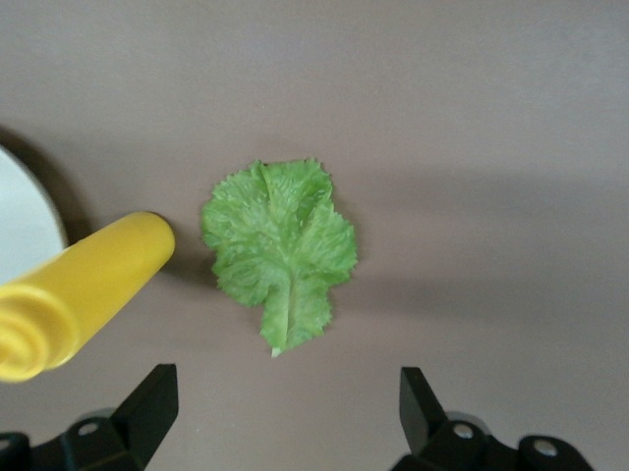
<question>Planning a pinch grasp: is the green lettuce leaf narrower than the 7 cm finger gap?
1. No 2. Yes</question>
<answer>1. No</answer>
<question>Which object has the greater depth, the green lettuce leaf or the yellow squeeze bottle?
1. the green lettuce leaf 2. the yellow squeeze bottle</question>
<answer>1. the green lettuce leaf</answer>
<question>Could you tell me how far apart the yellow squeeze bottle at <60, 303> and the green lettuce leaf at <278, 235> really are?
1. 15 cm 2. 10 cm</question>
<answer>1. 15 cm</answer>
